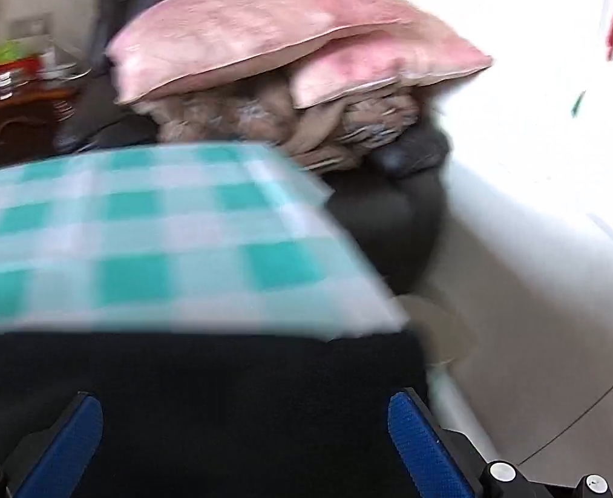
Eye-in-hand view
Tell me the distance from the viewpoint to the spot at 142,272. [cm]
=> 25.8 cm.
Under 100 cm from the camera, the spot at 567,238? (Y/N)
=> Y.
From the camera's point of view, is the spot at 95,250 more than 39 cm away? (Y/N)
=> N.
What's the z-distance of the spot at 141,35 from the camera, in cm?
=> 59.8 cm.
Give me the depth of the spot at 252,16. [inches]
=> 23.1 in.
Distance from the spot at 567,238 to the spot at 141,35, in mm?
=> 958 mm.
